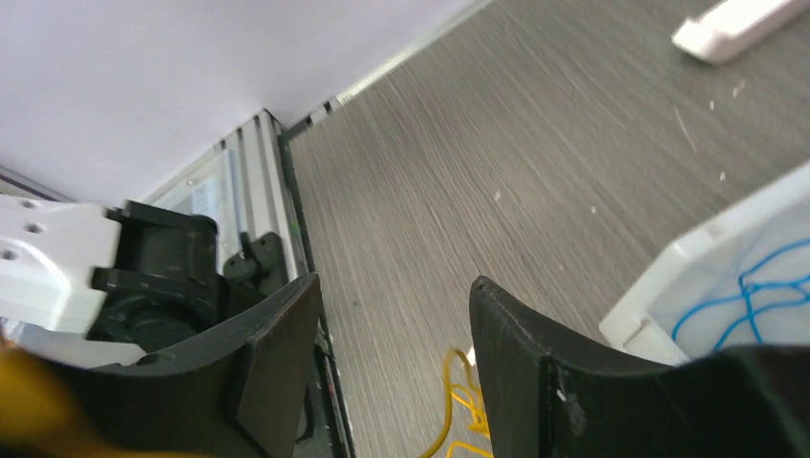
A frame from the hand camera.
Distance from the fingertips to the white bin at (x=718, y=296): 18.4 centimetres.
